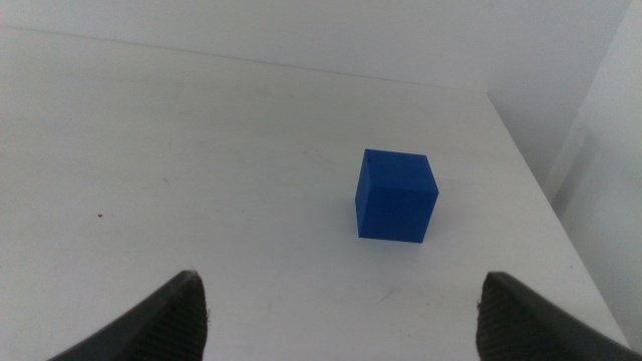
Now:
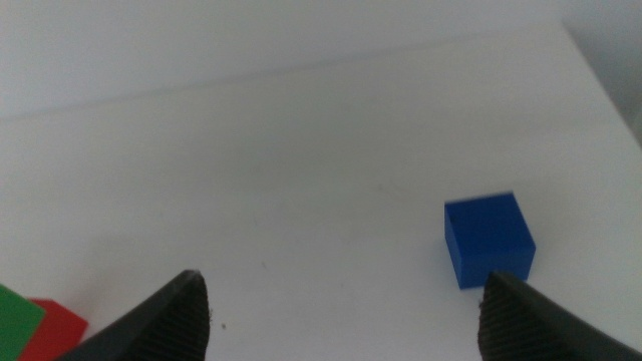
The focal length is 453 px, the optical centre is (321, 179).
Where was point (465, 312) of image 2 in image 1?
[359, 254]
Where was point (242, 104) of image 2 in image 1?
[191, 66]
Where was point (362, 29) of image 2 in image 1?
[322, 43]
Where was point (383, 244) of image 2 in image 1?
[295, 190]
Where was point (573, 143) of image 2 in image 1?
[480, 165]
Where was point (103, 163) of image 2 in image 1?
[26, 66]
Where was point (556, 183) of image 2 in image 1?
[461, 185]
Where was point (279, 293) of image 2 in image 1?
[174, 202]
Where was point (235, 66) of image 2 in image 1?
[195, 37]
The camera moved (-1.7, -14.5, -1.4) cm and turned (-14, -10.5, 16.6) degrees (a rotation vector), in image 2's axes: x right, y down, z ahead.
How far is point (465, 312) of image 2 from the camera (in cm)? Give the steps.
Match in image 1: (359, 254)
Lens distortion: small
Corrected for the turn = (359, 254) rotated by (14, 10.5, -16.6) degrees = (448, 118)
Parallax in y = 118 - 312 = -194 px
Pixels from centre = 118 - 179 = -61 px
Depth = (focal length · move down - pixels from centre · move ahead) / parallax = (453 · (-14.5) - (-61) · (-1.4)) / (-194) = (-6568.5 - 85.4) / (-194) = -6653.9 / (-194) = 34.3 cm
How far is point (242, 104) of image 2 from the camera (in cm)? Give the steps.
Match in image 1: (191, 66)
Lens distortion: small
Corrected for the turn = (191, 66) rotated by (14, 10.5, -16.6) degrees = (225, -19)
Parallax in y = -19 - 104 = -123 px
Pixels from centre = -19 - 179 = -198 px
Depth = (focal length · move down - pixels from centre · move ahead) / parallax = (453 · (-14.5) - (-198) · (-1.4)) / (-123) = (-6568.5 - 277.2) / (-123) = -6845.7 / (-123) = 55.7 cm
